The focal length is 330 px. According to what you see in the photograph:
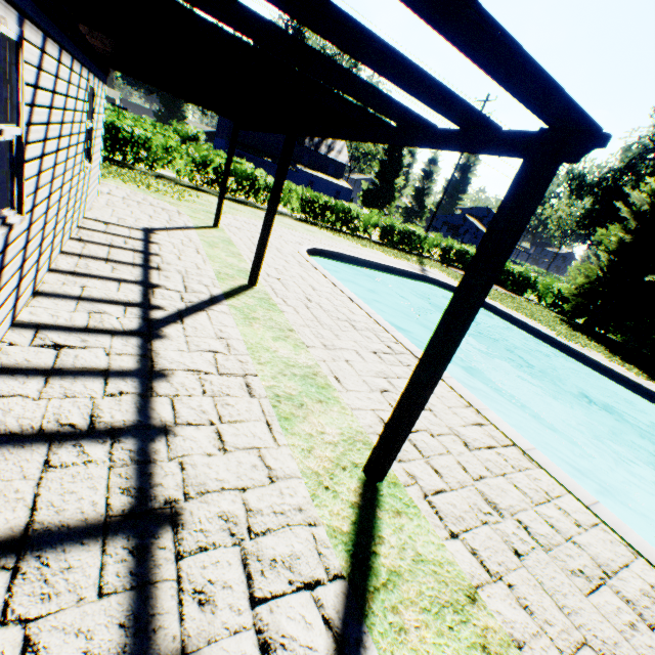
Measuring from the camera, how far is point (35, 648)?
1493mm

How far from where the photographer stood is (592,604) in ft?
8.86

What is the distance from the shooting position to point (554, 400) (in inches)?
516

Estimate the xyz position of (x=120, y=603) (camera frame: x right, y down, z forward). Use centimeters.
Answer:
(-109, 145, 173)

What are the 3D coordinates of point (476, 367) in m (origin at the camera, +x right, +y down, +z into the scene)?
(7.06, 1.92, 15.52)

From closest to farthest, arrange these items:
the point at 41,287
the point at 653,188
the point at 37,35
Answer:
the point at 37,35 → the point at 41,287 → the point at 653,188

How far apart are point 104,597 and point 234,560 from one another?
69 centimetres

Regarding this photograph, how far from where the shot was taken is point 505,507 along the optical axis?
339 cm

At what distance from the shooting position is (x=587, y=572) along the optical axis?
299 centimetres

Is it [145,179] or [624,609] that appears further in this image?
[145,179]

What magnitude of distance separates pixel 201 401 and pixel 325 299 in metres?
4.76

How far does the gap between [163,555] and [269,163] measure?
171 ft

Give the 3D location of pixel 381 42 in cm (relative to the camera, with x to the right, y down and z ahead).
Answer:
(34, -181, 207)

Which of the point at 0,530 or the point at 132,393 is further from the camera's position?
the point at 132,393

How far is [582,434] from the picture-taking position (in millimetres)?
12141

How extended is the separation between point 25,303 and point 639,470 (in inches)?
639

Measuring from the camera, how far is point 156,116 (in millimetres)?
79750

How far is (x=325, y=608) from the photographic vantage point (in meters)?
2.03

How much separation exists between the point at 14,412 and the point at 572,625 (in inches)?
178

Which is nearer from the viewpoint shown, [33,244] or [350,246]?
[33,244]

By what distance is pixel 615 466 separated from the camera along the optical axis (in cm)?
1058

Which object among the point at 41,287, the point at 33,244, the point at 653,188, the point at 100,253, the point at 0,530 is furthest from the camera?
the point at 653,188

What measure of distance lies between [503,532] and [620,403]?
39.2 feet
